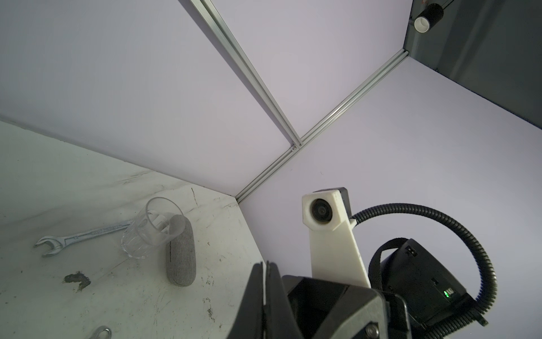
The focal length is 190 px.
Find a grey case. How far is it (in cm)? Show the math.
Position in the image: (181, 247)
Endpoints: (166, 251), (194, 250)
Size in the image = √((194 - 166)² + (251 - 250)²) = 28 px
Physical size ≈ 5.9 cm
Distance = focal length × physical size / size in the image = 190 × 5.9 / 28 = 40.0 cm
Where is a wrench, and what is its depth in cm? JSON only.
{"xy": [57, 243], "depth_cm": 28.1}
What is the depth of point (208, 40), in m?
0.422
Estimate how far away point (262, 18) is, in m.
0.432
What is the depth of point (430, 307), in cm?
17.2
